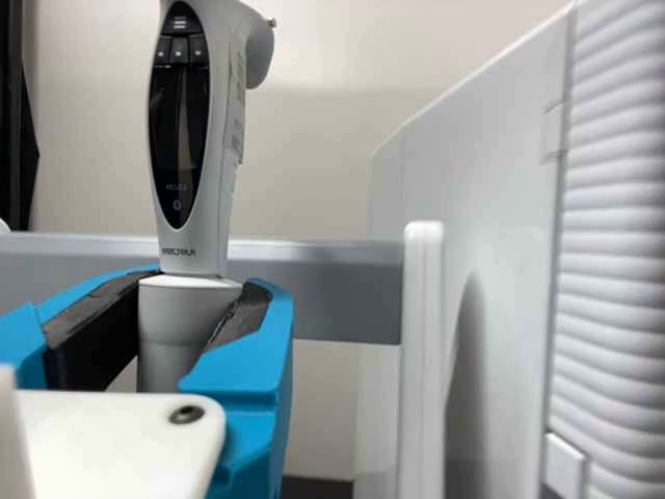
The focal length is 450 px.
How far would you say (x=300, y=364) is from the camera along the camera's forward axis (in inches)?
34.99

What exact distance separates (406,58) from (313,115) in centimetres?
21.5

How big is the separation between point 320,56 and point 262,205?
32.8cm

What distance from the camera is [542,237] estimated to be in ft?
0.601

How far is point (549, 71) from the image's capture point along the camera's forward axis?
183mm

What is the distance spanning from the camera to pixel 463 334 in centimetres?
25.0

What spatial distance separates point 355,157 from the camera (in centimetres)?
92.1

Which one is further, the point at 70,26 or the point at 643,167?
the point at 70,26

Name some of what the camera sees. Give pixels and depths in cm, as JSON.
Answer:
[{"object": "pipette", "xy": [193, 157], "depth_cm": 11.6}]

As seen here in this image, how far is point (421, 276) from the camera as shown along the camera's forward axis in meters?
0.215

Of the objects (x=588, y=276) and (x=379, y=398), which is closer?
(x=588, y=276)

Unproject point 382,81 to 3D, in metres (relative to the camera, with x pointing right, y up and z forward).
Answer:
(0.102, 0.339, 0.914)

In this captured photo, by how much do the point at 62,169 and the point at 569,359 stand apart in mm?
1124

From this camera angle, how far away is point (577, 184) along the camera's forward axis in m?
0.165

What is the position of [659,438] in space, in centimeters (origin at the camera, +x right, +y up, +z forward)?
(10.1, -5.8, 14.1)

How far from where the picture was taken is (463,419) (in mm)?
246

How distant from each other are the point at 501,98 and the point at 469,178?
47mm

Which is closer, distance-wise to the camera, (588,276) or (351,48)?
(588,276)
